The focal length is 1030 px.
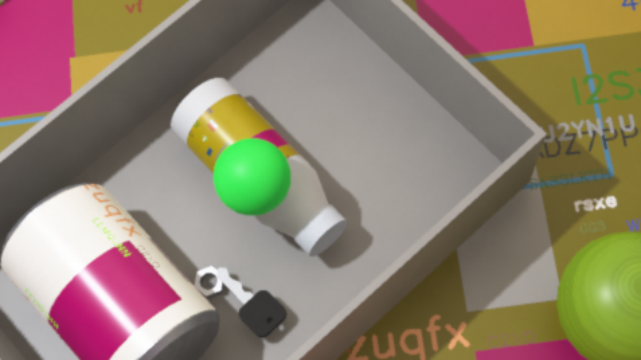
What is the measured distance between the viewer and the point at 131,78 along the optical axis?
0.611 metres

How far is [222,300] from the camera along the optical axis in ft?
2.015

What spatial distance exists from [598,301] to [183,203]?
0.843 ft

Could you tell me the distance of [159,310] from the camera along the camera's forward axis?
1.774 ft

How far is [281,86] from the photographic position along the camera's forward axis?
661 mm

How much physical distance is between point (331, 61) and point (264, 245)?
129 mm

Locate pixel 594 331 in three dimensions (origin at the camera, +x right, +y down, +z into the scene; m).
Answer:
(0.145, 0.080, 0.537)

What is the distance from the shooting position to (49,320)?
1.849ft

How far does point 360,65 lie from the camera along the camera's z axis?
662 millimetres

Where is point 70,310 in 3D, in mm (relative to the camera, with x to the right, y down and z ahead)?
(-133, 70, 548)

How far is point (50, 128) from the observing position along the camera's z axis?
588 millimetres

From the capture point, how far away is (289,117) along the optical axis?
0.653m

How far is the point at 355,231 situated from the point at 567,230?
0.128 m

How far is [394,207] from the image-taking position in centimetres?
62.7

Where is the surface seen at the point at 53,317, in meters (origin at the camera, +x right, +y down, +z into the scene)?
(-0.144, 0.074, 0.558)
